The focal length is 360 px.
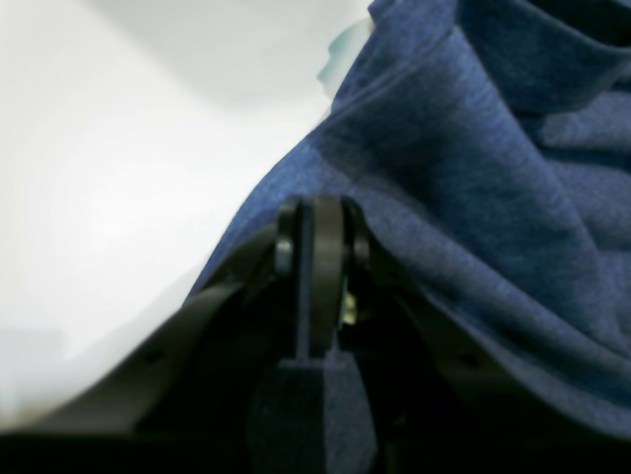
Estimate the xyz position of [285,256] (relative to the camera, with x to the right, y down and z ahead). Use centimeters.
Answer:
(-0.8, 0.5, 9.3)

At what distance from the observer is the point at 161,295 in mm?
154

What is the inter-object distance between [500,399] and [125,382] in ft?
0.192

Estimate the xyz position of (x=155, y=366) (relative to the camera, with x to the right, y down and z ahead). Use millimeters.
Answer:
(-27, 22, 60)

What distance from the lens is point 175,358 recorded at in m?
0.061

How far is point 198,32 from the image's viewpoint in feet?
0.545

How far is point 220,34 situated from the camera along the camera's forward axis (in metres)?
0.168

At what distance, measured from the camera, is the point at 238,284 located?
84 millimetres

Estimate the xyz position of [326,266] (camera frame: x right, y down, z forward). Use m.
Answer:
(0.003, 0.008, 0.098)

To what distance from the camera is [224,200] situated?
0.163m

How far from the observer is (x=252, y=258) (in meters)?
0.093

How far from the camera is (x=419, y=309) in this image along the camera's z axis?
77 mm

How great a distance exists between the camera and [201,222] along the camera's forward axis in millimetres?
160
